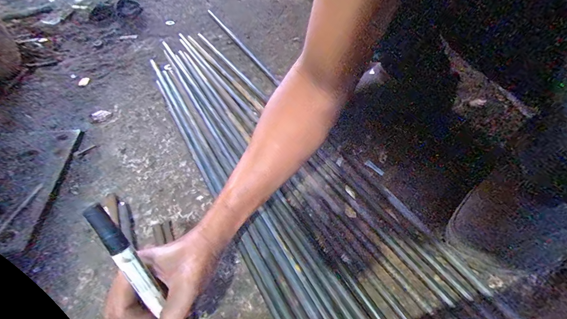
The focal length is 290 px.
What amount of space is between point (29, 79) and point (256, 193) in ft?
2.058

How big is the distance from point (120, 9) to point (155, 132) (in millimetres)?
533

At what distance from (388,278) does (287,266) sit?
0.121m

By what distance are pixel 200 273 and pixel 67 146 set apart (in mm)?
359

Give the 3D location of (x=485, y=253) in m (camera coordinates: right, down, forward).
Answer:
(0.249, 0.116, 0.351)

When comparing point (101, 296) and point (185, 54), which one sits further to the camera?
point (185, 54)

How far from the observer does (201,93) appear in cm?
53.8

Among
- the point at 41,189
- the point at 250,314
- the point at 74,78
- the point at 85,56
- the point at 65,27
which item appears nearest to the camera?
the point at 250,314

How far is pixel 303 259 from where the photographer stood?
0.343 m

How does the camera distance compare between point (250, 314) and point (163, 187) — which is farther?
point (163, 187)

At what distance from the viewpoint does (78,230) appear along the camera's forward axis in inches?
15.01

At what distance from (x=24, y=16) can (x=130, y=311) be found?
1.006 m

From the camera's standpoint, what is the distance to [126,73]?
2.072 feet

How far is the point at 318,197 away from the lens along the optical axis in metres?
0.402

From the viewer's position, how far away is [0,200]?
381 millimetres

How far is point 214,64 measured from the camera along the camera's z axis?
0.622 meters

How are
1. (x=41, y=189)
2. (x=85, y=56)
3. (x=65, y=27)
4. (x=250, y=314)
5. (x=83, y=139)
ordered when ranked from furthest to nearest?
1. (x=65, y=27)
2. (x=85, y=56)
3. (x=83, y=139)
4. (x=41, y=189)
5. (x=250, y=314)

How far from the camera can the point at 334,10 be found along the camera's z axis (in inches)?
11.50

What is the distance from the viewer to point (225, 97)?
21.13 inches

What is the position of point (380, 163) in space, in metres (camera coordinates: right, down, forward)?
(0.155, 0.006, 0.455)

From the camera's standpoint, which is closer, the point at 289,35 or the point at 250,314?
the point at 250,314

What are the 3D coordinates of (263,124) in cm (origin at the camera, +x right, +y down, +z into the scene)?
(-2.4, -4.3, 34.5)

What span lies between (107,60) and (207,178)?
0.458 m
